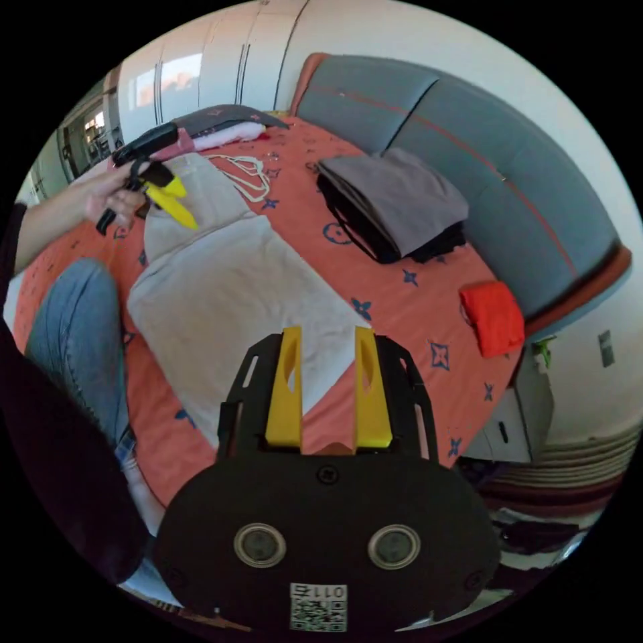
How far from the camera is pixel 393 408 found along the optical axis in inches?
2.69

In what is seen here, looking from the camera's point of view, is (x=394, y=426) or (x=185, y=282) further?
(x=185, y=282)

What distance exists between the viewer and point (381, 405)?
0.070 meters

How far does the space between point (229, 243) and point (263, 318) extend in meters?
0.159

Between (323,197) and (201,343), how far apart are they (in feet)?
1.463

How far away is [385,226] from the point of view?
0.324 m

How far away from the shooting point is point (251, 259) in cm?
28.5

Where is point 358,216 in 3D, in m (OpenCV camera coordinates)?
(0.079, -0.253, 0.374)

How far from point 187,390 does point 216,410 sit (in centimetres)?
5.0

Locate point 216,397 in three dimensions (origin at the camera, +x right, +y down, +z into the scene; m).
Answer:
(-0.141, 0.090, 0.216)

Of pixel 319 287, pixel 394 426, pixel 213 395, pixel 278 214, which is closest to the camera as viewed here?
pixel 394 426

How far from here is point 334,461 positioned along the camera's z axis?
0.048 metres

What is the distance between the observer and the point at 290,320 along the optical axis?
0.264 meters

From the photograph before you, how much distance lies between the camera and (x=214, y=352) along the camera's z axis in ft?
0.757

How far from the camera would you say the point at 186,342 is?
22.8 cm

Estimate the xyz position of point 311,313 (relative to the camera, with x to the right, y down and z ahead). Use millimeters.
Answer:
(-16, -22, 273)

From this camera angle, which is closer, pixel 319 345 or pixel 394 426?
pixel 394 426

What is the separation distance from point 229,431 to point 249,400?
0.049 ft

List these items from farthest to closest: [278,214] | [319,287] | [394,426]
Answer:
1. [278,214]
2. [319,287]
3. [394,426]

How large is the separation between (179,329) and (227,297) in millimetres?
87

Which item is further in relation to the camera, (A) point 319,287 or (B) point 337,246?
(B) point 337,246

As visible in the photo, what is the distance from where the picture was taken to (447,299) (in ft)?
1.276

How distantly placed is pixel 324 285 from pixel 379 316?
0.116m
